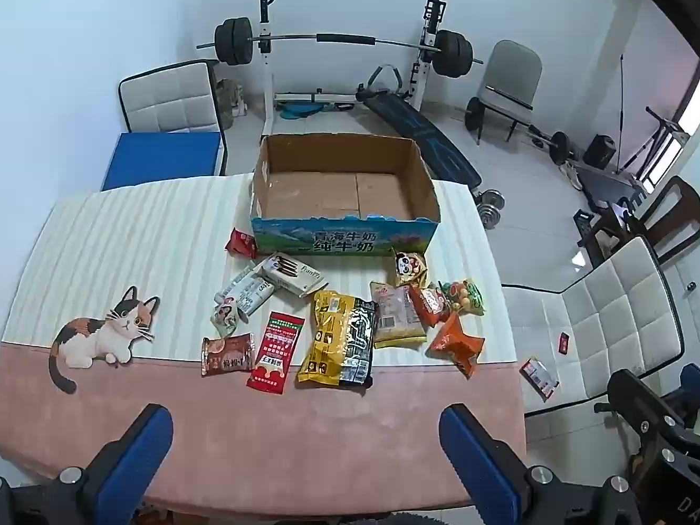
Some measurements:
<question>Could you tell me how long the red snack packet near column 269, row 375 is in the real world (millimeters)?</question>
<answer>120 mm.</answer>
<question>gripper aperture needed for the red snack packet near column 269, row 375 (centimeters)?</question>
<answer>4.8 cm.</answer>
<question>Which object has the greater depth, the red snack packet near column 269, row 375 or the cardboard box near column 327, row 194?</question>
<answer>The cardboard box.</answer>
